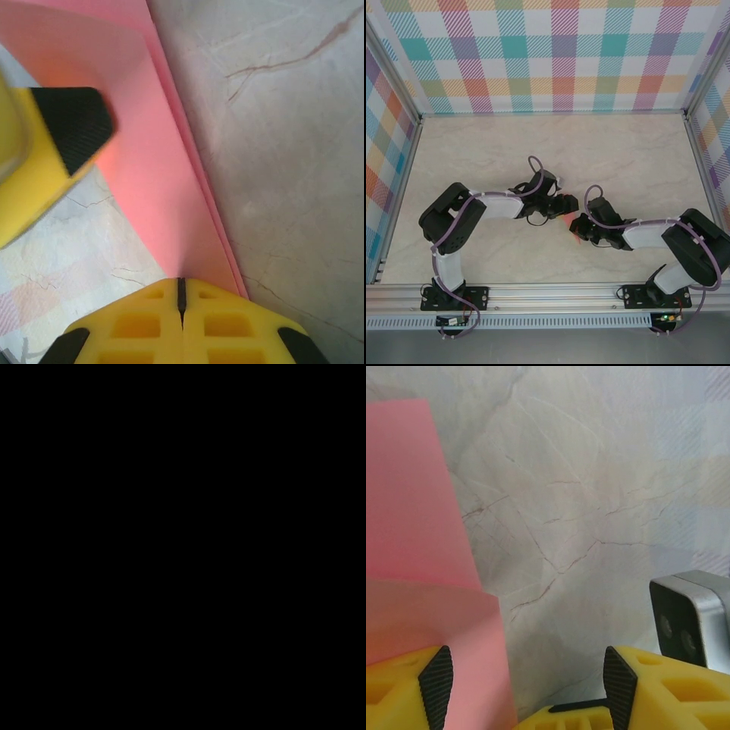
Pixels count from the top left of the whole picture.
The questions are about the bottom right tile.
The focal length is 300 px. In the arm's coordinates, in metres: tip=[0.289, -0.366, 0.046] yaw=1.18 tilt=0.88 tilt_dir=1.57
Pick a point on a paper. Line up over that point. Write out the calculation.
Paper: at (369, 518)
Going straight down, the gripper lands at: (472, 636)
Gap right in the image ≈ -0.034 m
Gap up in the image ≈ 0.046 m
Image right, in the arm's axes = (cos(yaw), sin(yaw)) = (cos(1.18), sin(1.18)) = (0.381, 0.925)
Image up, in the arm's axes = (-sin(yaw), cos(yaw)) = (-0.925, 0.381)
Move = gap right × image right + gap up × image up = -0.034 × (0.381, 0.925) + 0.046 × (-0.925, 0.381) = (-0.056, -0.014) m
Target = tip + move = (0.289, -0.366) + (-0.056, -0.014) = (0.233, -0.380) m
Distance to move = √((-0.056)² + (-0.014)²) = 0.058 m
Lined up to begin with (within 0.02 m)? 0.058 ≥ 0.02, so no
